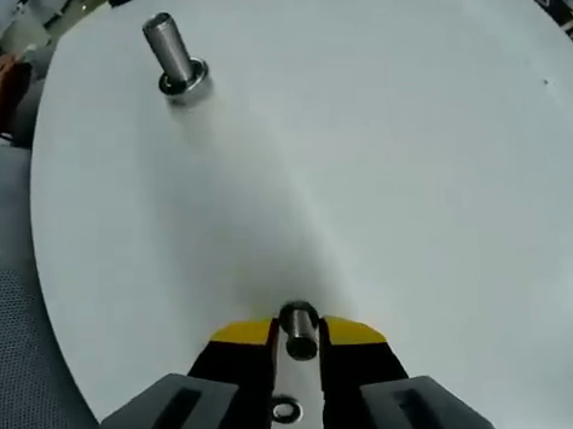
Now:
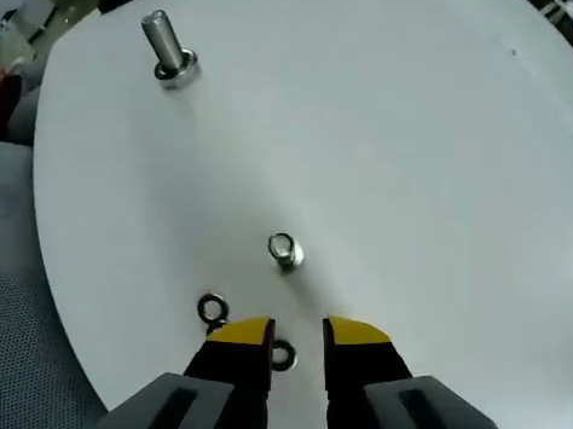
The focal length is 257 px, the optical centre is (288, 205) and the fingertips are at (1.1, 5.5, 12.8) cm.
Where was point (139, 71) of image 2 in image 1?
[144, 80]
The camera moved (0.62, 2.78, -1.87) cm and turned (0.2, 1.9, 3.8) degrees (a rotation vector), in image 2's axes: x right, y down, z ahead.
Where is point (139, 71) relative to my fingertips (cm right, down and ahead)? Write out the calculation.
In image 1: (144, 80)
Lens distortion: too large to triangulate
Depth ≈ 18.7 cm
Right of the camera ≈ -14.1 cm
Down from the camera ≈ -12.6 cm
From the fingertips = (right, down, depth) - fingertips = (-14.1, -12.6, 18.7) - (1.1, 5.5, 12.8) = (-15.2, -18.1, 5.9) cm
Would the fingertips close on that exact spot? no
